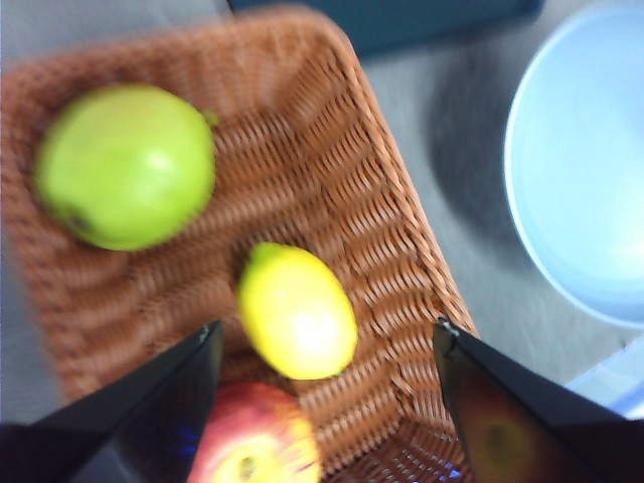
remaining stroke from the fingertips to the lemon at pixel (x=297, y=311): 9.1 cm
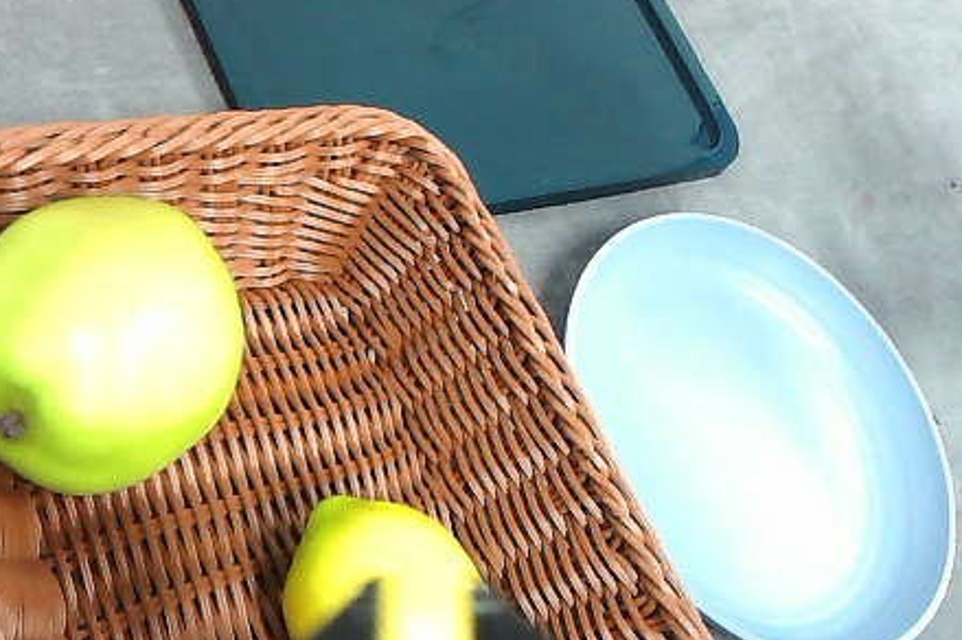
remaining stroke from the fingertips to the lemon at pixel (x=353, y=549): 12.3 cm
